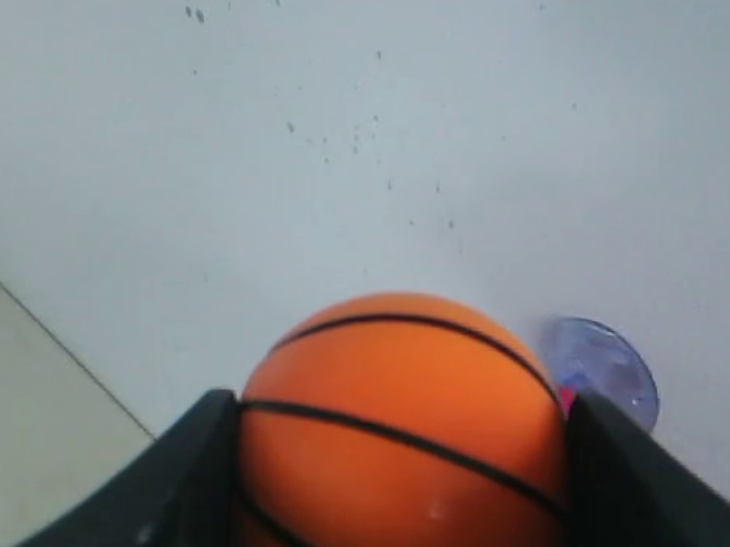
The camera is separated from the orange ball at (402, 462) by 3.8 inches.
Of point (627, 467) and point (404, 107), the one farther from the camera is point (404, 107).
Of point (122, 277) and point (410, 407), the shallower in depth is point (410, 407).
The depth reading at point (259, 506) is 4.0 inches.
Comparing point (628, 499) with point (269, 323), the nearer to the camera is point (628, 499).
